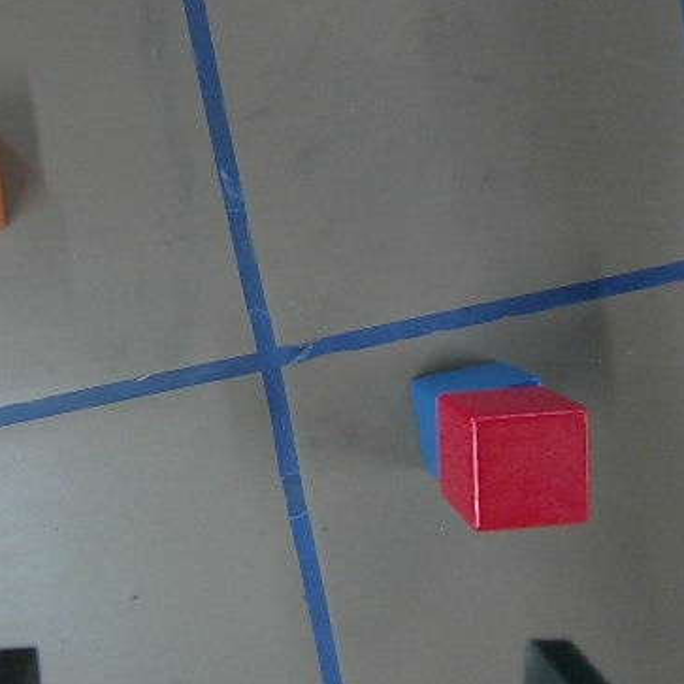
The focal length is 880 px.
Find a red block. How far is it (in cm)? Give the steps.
Position in the image: (513, 443)
Edge pixels: (442, 462), (587, 454)
Size in the image = sqrt((587 - 442)^2 + (462 - 454)^2) = 145 px
Actual size ≈ 5.9 cm
Depth = focal length * actual size / size in the image = 880 * 5.9 / 145 = 35.8 cm
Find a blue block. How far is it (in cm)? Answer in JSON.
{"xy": [496, 374], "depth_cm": 41.8}
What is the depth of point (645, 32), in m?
0.423
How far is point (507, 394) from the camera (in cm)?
38.0
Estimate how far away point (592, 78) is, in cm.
42.6
